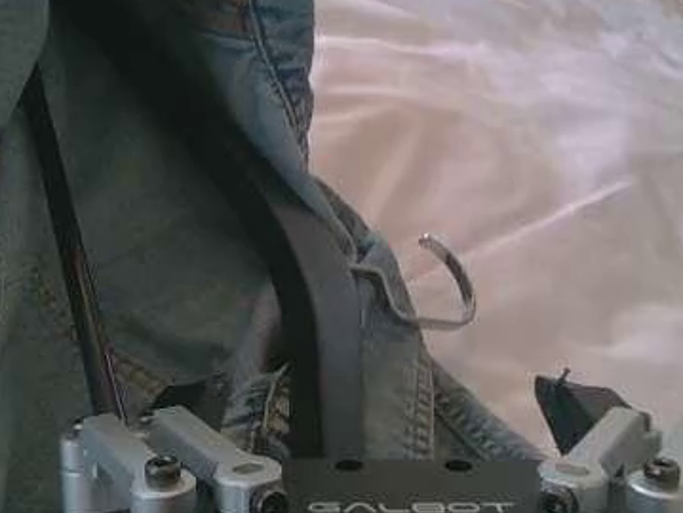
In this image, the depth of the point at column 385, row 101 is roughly 52.5cm.
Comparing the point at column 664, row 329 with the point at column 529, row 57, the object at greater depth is the point at column 529, row 57.
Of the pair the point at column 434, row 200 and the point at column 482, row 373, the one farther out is the point at column 434, row 200.
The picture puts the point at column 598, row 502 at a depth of 12.0cm.
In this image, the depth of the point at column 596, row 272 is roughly 48.7cm.
